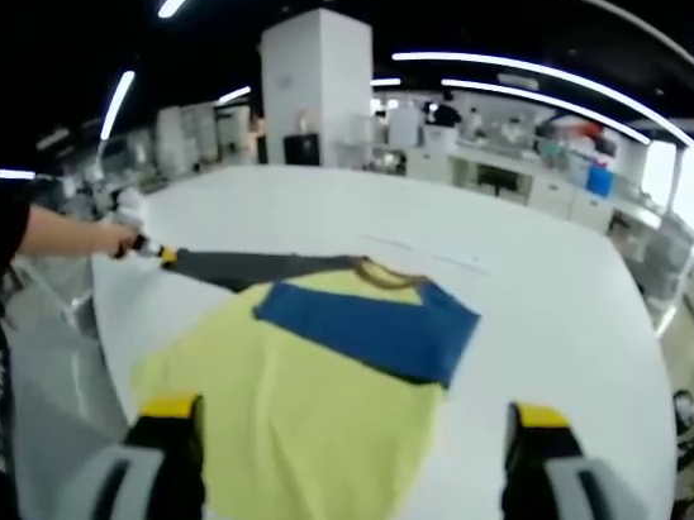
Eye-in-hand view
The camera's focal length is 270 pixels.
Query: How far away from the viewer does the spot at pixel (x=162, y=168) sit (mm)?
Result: 4438 millimeters.
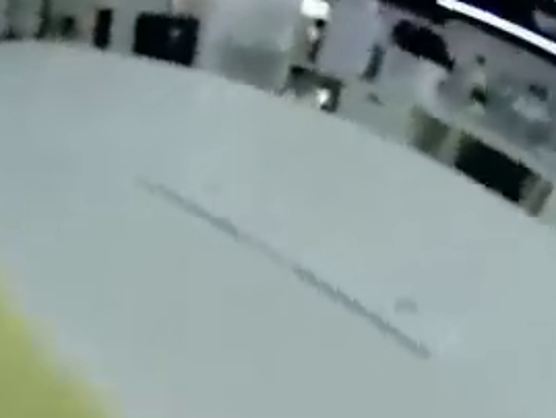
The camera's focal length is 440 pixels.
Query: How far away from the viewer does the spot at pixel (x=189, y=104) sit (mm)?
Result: 707 millimeters.
